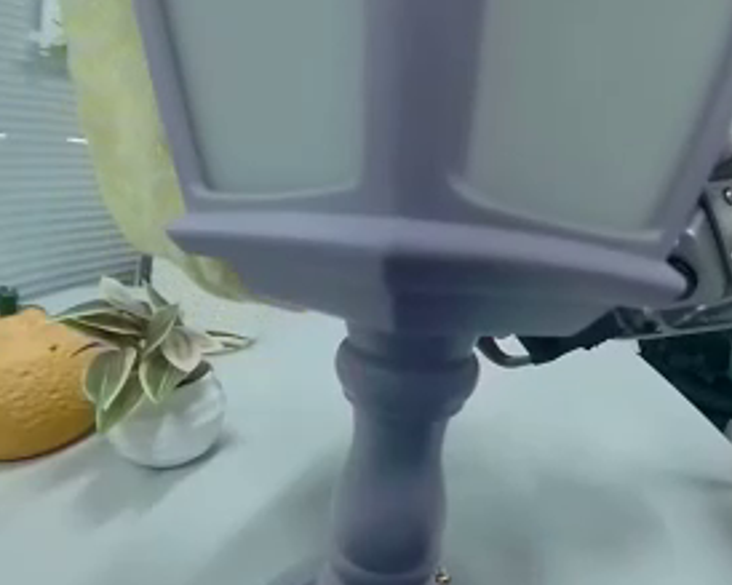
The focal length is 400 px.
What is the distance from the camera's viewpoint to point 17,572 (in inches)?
3.76

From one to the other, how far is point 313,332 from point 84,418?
266 millimetres

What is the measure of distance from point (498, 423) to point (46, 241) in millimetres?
909

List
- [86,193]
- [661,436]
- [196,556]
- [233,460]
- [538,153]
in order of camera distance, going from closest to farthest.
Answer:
[538,153] < [196,556] < [233,460] < [661,436] < [86,193]

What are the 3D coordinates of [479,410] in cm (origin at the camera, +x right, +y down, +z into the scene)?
(7.8, 7.6, 26.0)

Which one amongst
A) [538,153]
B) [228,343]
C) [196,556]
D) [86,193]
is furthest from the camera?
[86,193]

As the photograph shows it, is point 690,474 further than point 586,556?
Yes

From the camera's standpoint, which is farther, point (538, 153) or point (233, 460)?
point (233, 460)

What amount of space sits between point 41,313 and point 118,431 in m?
0.106

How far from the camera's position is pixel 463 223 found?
3.8 centimetres

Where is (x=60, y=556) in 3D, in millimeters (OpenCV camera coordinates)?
(-119, 89, 107)

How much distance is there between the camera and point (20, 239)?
680 mm

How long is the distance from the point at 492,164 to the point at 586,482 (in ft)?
0.673

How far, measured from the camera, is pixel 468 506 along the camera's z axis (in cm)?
15.6

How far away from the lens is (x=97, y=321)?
0.518 feet

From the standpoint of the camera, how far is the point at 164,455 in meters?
0.160

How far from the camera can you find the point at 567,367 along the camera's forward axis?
38.1 centimetres

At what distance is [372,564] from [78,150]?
3.441 ft

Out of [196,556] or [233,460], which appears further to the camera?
[233,460]

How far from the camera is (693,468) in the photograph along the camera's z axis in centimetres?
19.7

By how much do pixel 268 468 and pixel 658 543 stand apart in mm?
188

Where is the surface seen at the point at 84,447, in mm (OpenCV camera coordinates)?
(-159, 74, 185)

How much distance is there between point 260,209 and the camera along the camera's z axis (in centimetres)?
4.4
